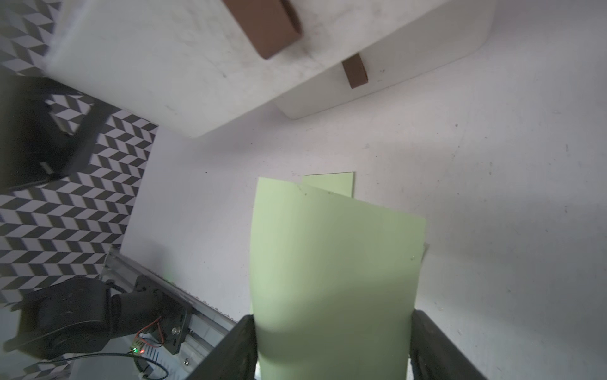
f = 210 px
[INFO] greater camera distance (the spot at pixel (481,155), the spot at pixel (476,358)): the spot at pixel (481,155)
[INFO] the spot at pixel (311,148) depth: 291 millimeters
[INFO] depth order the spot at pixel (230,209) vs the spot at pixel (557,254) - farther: the spot at pixel (230,209)
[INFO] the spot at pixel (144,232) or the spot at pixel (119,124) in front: the spot at pixel (144,232)
